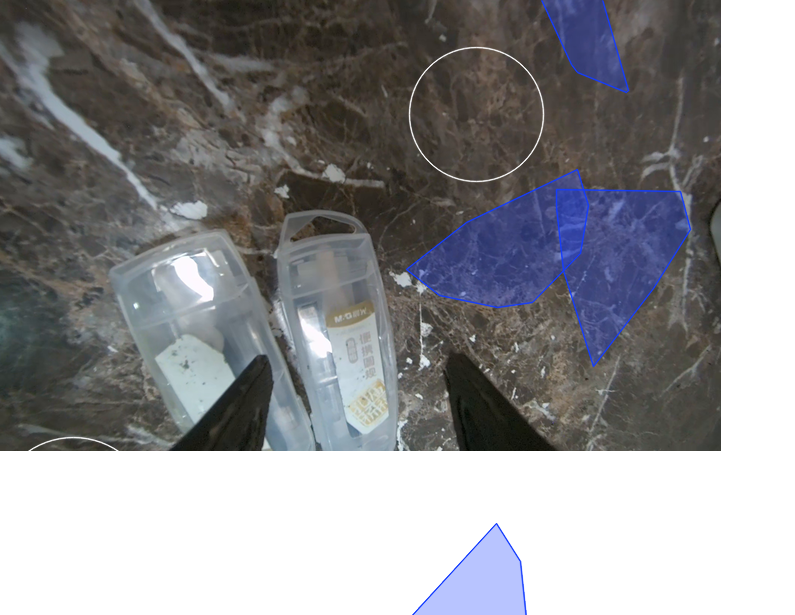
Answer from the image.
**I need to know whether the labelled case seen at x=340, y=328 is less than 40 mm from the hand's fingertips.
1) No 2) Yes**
2

